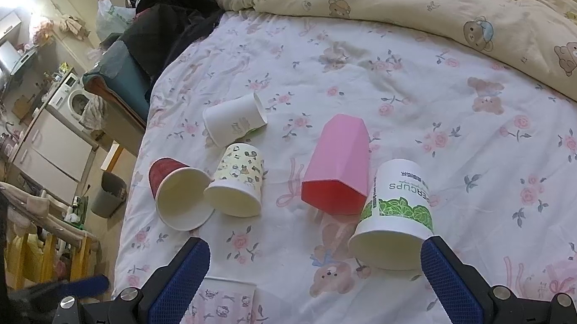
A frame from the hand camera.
Q1. Is the white cup located at (235, 124) located up or down from the green-and-white paper cup located at (395, 218), as seen in the picture?
A1. Up

Q2. The white cup located at (235, 124) won't move. To reach it, does the cartoon-print cup located at (238, 183) go up or down in the image?
A2. Up

Q3. The green-and-white paper cup located at (395, 218) is fixed in place; which horizontal direction should the red ribbed cup located at (179, 194) be shifted to reach it?
A3. Right

Q4. compared to the white cup located at (235, 124), is the green-and-white paper cup located at (395, 218) farther from or closer to the camera?
A4. Closer

Q5. Assuming the white cup located at (235, 124) stays put, should the red ribbed cup located at (179, 194) be carried down or up in the picture to reach it?
A5. Up

Q6. Taking the pink plastic tumbler as the fixed target, in which direction, right or left, must the cartoon-print cup located at (238, 183) travel within the frame?
A6. Right

